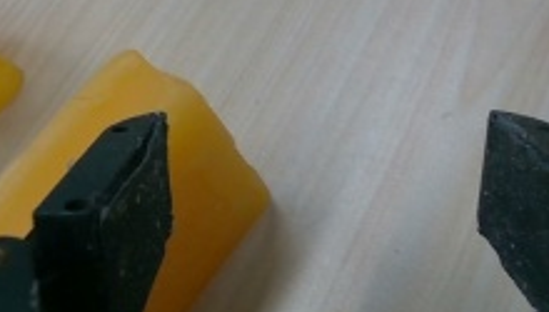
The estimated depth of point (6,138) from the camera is 22.7 centimetres.
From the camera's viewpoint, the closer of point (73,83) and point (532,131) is point (532,131).
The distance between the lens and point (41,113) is 22.9 centimetres.
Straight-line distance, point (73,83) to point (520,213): 19.6 centimetres.
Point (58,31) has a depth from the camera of 25.1 centimetres.
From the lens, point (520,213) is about 8.9 centimetres away.
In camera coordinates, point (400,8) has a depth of 20.4 centimetres.
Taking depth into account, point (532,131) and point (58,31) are 22.3 centimetres apart.
